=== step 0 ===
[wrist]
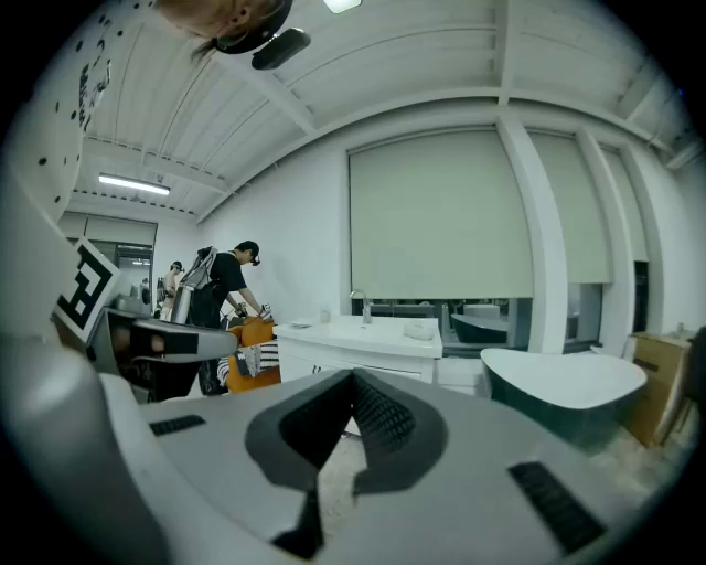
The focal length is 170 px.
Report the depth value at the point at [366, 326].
approximately 1.19 m
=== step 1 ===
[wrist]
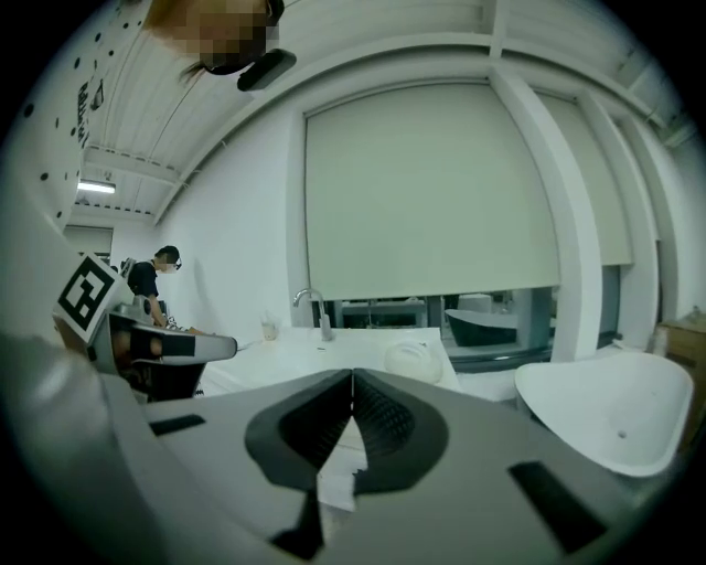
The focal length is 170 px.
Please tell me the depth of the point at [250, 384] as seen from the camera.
approximately 0.36 m
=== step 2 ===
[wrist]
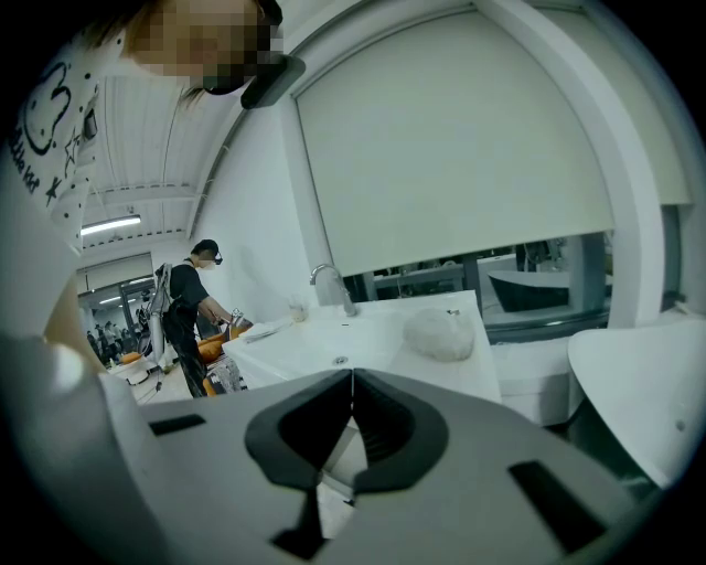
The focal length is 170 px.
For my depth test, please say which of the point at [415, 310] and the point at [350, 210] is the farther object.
the point at [350, 210]
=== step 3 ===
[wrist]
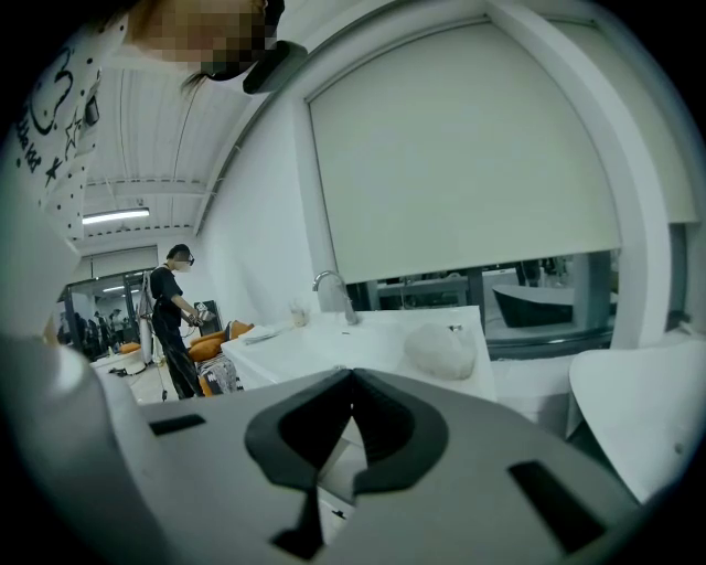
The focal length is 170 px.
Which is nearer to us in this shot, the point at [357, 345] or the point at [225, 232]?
the point at [357, 345]
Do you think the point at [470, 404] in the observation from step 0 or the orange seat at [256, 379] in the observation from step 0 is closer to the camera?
the point at [470, 404] in the observation from step 0
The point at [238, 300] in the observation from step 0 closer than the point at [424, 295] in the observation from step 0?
no
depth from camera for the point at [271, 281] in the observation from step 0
approximately 1.74 m
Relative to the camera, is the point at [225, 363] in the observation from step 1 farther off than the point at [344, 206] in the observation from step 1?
no
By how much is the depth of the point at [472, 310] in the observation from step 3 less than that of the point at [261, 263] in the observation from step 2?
0.68 m
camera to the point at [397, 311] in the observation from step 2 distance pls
approximately 0.64 m
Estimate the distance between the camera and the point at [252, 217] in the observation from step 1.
approximately 1.00 m
